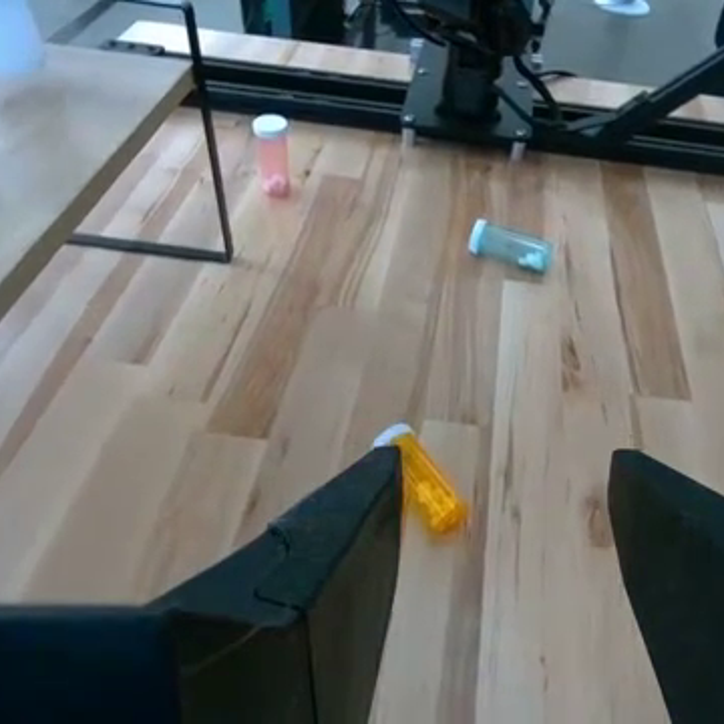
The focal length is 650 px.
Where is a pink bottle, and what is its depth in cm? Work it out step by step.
Pixel: (268, 123)
Opposite edges: (268, 115), (272, 195)
Apparent size = sqrt((272 - 268)**2 + (195 - 115)**2) = 80 px
Real size ~ 6.3 cm
Depth = focal length * real size / apparent size = 650 * 6.3 / 80 = 51.2 cm
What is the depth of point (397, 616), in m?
0.316
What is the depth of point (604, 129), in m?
0.614
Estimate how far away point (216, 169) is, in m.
0.428
